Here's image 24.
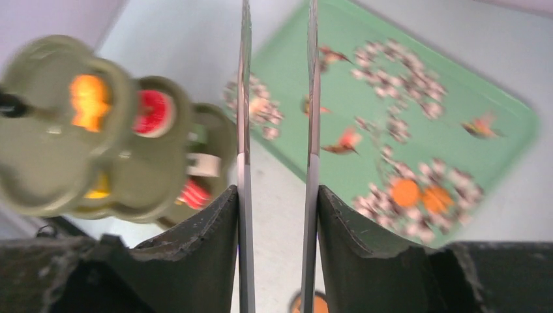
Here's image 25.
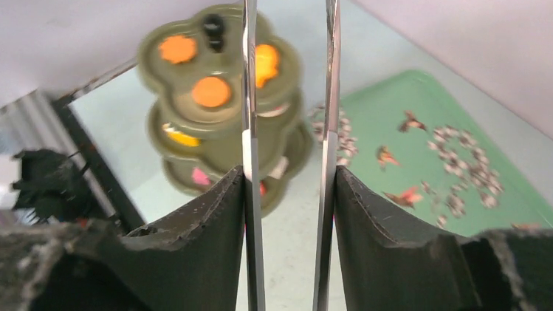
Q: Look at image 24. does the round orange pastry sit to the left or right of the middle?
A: Right
